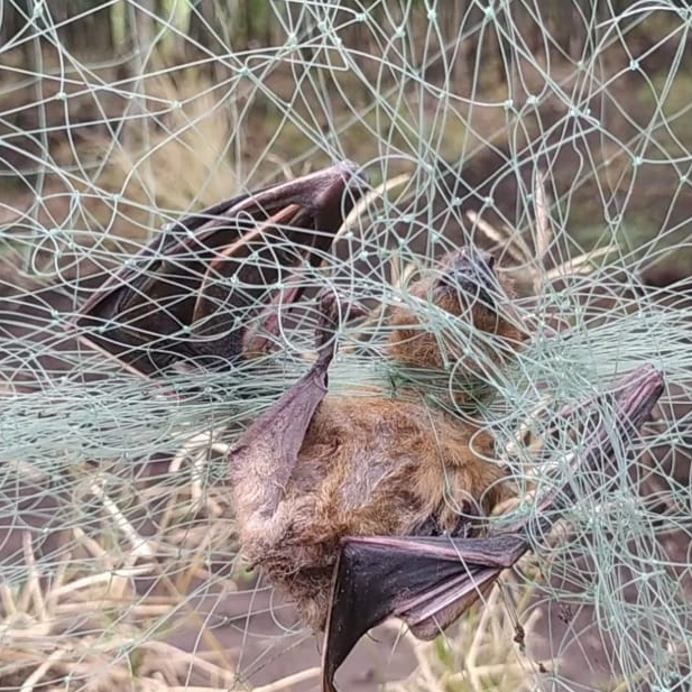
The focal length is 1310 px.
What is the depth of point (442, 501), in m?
0.425
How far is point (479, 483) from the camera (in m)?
0.433
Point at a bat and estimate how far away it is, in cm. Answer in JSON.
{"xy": [349, 451], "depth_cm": 41.6}
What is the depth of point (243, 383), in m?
0.453
